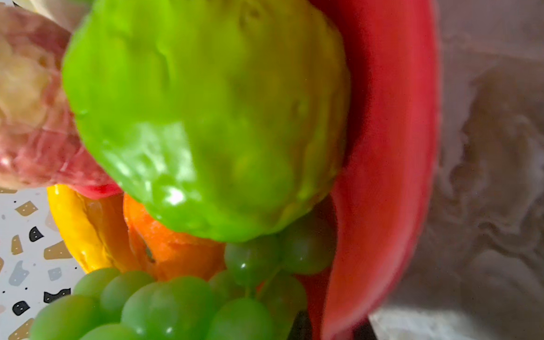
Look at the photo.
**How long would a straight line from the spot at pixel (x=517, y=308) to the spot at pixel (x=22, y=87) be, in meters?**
Approximately 0.137 meters

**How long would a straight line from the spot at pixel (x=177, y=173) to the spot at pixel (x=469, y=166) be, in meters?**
Approximately 0.069 meters

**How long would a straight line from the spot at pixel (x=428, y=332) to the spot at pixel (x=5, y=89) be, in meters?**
Approximately 0.134 meters

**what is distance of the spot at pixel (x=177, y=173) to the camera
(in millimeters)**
Approximately 65 millimeters

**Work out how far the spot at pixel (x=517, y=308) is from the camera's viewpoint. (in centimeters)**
Approximately 7.2 centimeters

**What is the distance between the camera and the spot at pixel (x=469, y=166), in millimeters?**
Approximately 74 millimeters

